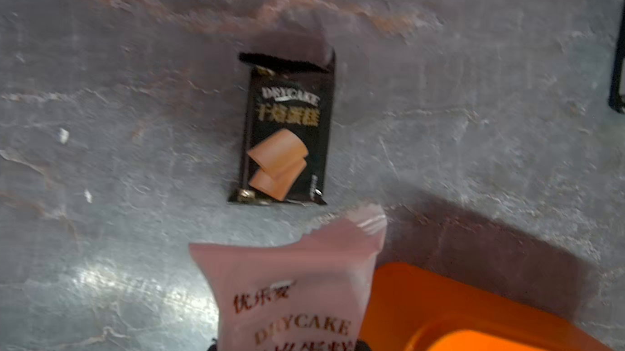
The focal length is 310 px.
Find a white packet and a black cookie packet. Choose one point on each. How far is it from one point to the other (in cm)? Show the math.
White packet: at (292, 292), depth ≈ 8.0 cm
Black cookie packet: at (283, 158), depth ≈ 15.0 cm
Gap in the image plane ≈ 3.8 cm
Depth gap = 15.0 - 8.0 = 7.0 cm
Distance = √(gap in the image plane² + depth gap²) = √(3.8² + 7.0²) = 8.0 cm
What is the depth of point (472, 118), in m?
0.181
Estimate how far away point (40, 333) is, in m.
0.162
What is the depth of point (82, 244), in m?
0.157
